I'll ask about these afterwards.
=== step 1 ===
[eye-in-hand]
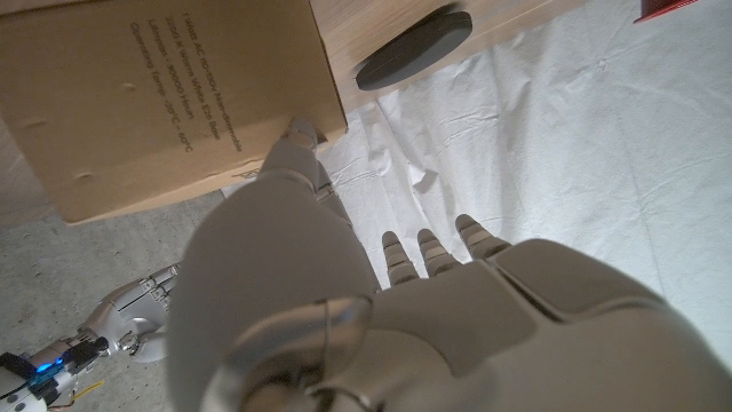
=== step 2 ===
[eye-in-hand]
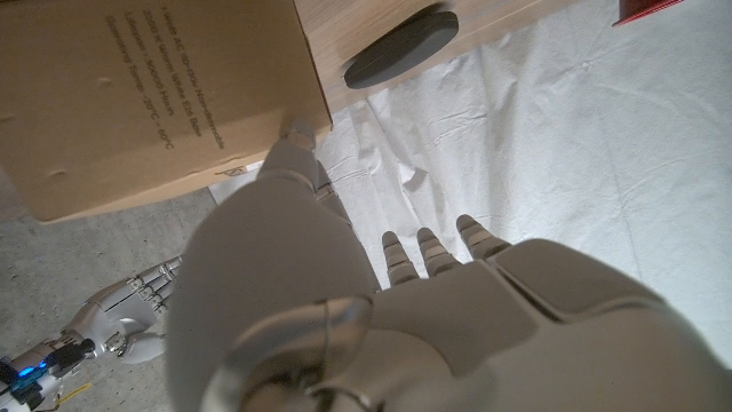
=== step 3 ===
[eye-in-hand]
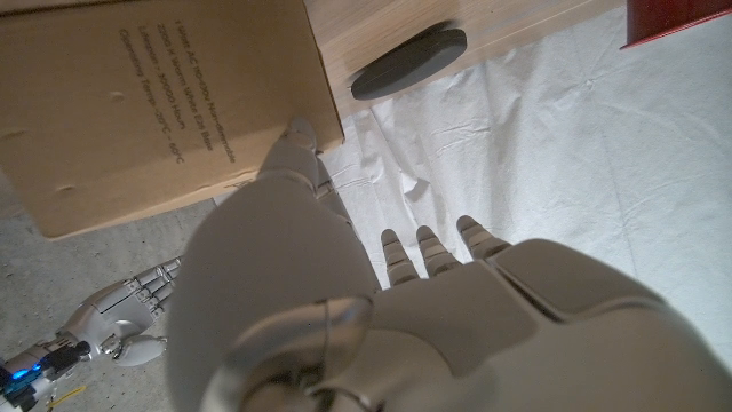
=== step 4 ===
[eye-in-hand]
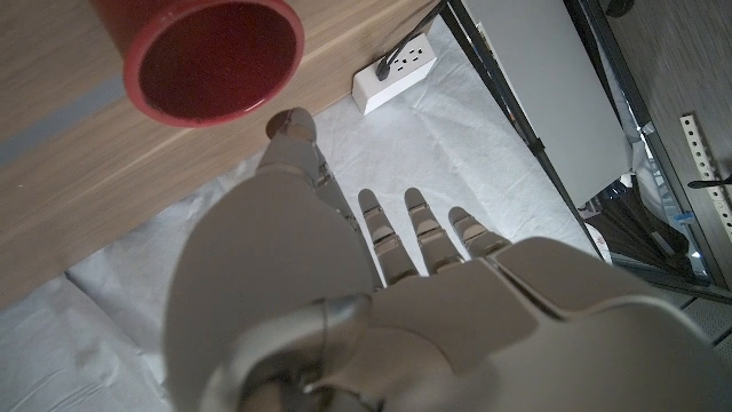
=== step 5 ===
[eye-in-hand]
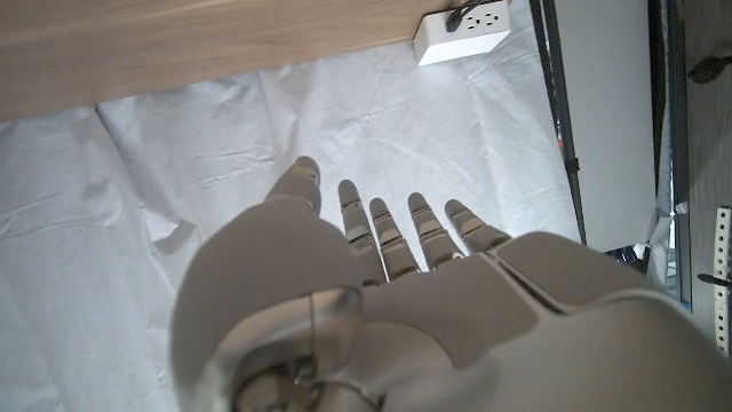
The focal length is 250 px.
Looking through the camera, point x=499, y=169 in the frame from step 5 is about 0.501 metres away.
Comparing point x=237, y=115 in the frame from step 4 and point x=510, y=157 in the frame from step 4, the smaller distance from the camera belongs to point x=237, y=115 in the frame from step 4.
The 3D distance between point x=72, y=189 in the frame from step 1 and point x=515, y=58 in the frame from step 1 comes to 0.704 metres.
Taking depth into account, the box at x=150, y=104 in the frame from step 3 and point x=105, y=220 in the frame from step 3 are 0.055 metres apart.
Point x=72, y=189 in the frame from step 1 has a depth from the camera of 0.118 metres.
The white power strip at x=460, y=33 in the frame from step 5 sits 0.404 metres from the camera.
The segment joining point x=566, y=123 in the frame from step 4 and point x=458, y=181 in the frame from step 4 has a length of 1.250 metres.
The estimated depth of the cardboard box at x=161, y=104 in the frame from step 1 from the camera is 0.125 metres.
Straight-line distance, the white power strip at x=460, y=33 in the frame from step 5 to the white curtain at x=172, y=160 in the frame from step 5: 0.551 metres.
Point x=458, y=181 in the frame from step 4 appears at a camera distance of 0.502 metres.
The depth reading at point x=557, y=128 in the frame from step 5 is 0.513 metres.
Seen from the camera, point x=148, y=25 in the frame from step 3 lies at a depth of 0.117 metres.
